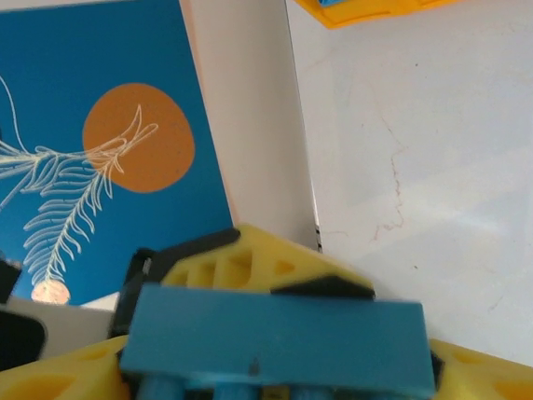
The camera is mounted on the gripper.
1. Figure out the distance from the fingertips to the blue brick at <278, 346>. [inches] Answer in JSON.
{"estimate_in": 0.9}
